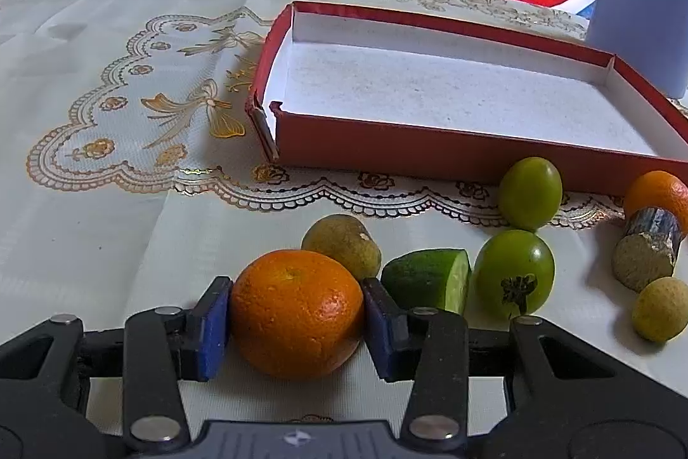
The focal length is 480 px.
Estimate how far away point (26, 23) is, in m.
0.414
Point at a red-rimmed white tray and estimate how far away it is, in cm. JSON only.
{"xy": [355, 89], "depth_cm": 31.9}
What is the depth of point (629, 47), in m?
0.418
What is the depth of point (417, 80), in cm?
34.2
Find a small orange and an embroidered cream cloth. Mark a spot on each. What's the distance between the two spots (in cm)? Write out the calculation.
Small orange: at (295, 303), depth ~ 12.4 cm
Embroidered cream cloth: at (38, 149), depth ~ 23.7 cm
Offset across the image ~ 15.1 cm
Depth offset = 23.7 - 12.4 = 11.3 cm
Straight-line distance = sqrt(offset across the image**2 + depth offset**2) = sqrt(15.1**2 + 11.3**2) = 18.9 cm
